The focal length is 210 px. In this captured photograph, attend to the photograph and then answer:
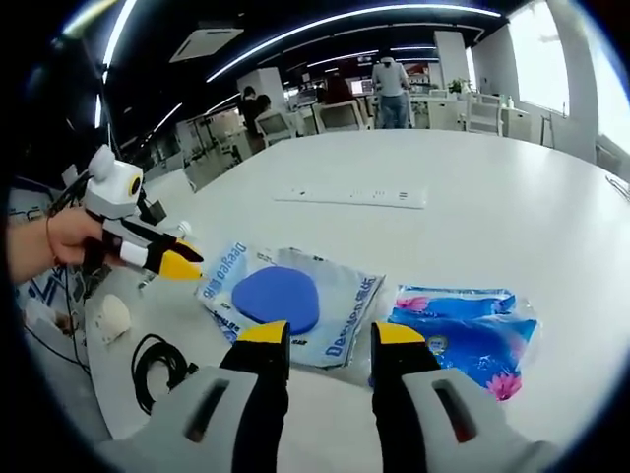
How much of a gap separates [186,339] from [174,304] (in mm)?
77

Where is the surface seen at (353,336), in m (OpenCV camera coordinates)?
(0.022, 0.080, 0.141)

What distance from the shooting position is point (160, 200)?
149.9 centimetres

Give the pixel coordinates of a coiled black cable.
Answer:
[157, 363]

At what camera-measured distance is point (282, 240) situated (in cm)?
30.3

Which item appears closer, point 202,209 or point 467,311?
point 467,311

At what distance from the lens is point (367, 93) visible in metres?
2.612

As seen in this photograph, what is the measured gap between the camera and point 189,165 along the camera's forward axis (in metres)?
4.110

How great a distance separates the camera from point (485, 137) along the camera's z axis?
1.776 ft

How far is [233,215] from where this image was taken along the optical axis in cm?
41.8

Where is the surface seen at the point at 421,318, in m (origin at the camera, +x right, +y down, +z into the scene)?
(0.069, 0.063, 0.126)

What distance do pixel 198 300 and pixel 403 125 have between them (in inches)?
107.14

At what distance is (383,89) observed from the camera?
2.056 m

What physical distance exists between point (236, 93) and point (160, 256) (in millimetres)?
6173

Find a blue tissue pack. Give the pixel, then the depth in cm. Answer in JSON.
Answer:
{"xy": [463, 330], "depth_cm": 11.6}

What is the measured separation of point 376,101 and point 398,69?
2.069ft

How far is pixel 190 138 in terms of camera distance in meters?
4.124

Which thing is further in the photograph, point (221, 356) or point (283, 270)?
point (283, 270)

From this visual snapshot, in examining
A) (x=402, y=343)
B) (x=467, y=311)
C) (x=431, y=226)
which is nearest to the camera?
(x=402, y=343)
